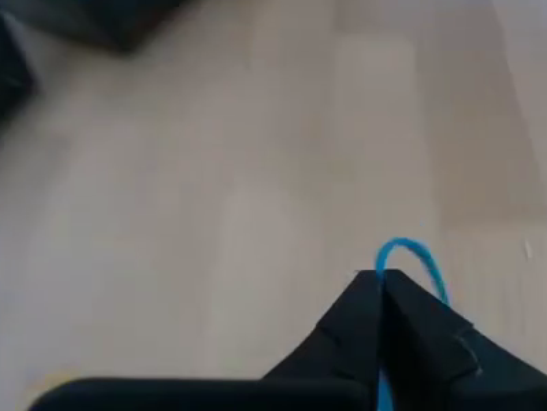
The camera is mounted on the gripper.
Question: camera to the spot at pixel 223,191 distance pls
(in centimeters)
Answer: Approximately 21.5 cm.

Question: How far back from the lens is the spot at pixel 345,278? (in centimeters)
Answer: The spot at pixel 345,278 sits about 17.5 cm away.

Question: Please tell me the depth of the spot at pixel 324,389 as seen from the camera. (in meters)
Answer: Looks like 0.035 m.

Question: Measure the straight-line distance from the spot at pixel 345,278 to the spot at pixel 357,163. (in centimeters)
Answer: I get 5.9 cm.

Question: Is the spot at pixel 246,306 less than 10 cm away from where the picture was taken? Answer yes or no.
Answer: no

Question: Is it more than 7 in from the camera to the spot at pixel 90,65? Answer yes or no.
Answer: yes

